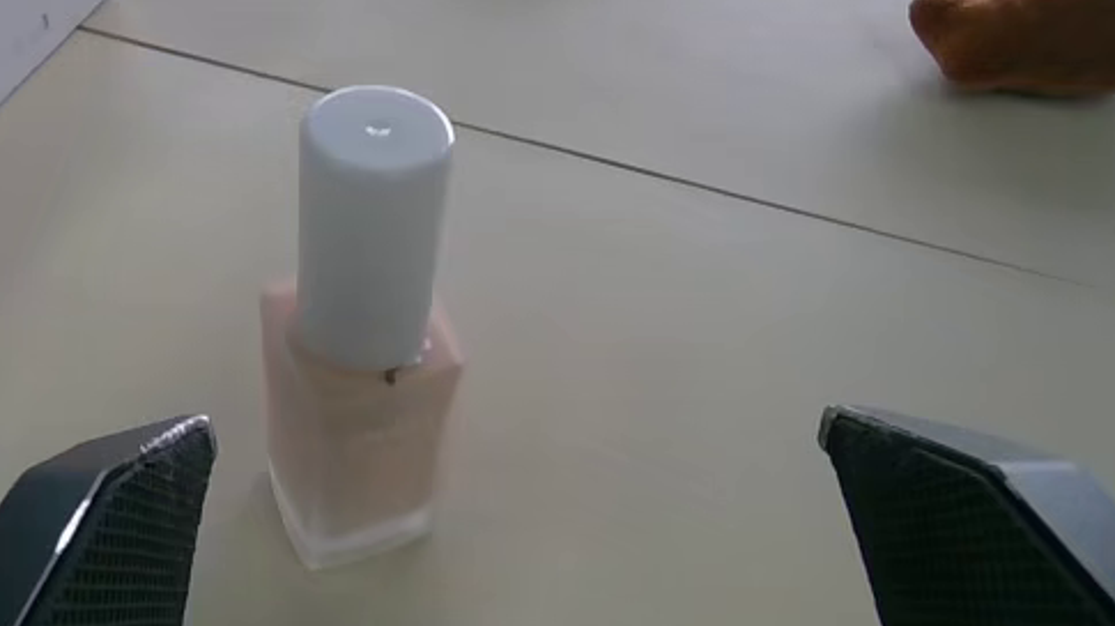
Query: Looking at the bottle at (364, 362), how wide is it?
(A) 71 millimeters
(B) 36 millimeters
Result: (B)
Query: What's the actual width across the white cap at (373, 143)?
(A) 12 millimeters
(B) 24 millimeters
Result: (B)
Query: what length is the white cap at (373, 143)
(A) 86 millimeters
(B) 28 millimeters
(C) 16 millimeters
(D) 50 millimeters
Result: (D)
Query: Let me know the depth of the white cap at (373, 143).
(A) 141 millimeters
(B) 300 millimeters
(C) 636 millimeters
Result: (A)
